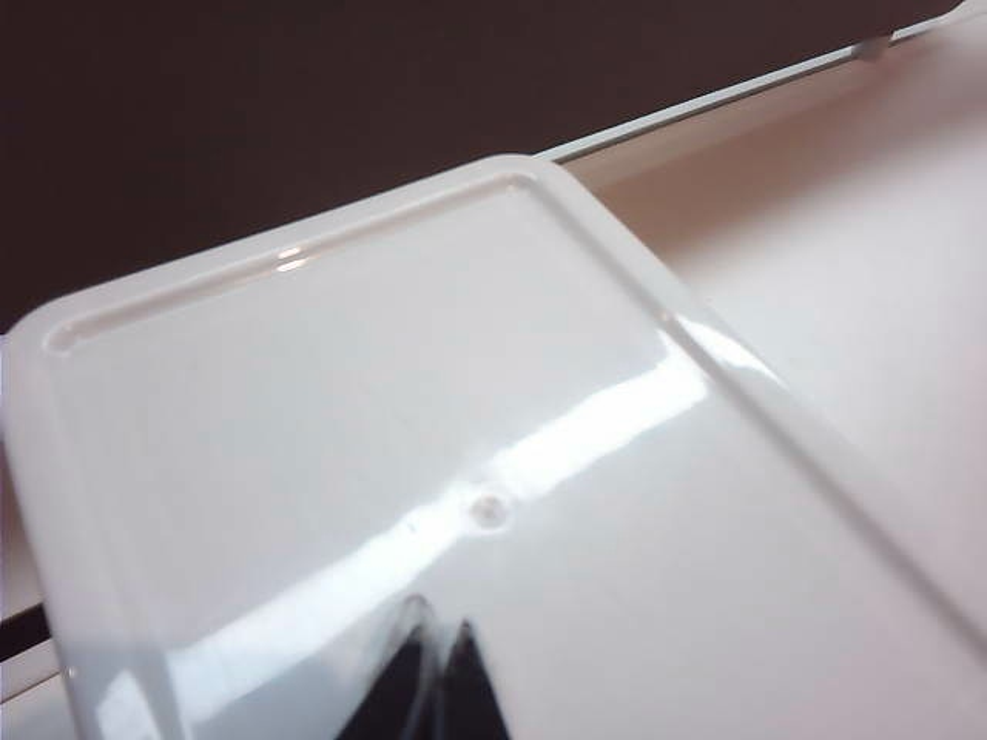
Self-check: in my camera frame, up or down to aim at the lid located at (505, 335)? Up
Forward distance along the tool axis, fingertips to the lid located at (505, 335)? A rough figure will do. Approximately 6 centimetres
